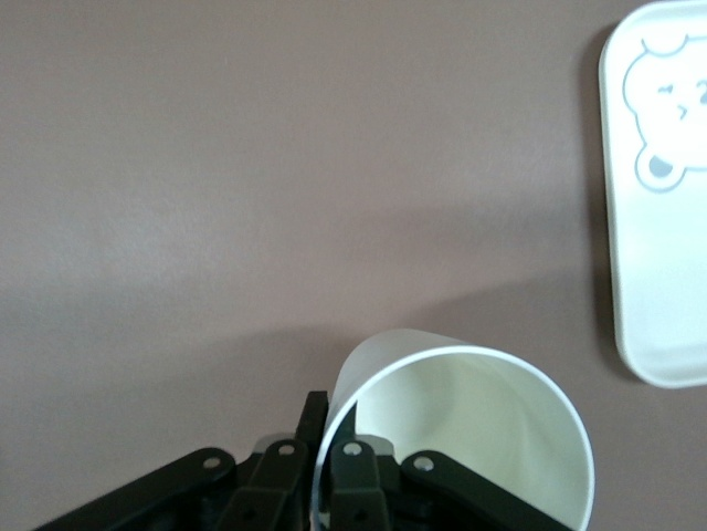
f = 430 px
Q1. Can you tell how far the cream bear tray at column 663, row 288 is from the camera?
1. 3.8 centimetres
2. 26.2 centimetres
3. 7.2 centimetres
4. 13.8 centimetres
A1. 2

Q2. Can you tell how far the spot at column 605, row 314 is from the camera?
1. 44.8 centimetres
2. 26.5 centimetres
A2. 2

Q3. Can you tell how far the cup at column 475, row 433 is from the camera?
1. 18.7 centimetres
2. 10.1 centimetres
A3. 1

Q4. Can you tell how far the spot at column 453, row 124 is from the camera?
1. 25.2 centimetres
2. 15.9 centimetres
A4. 1

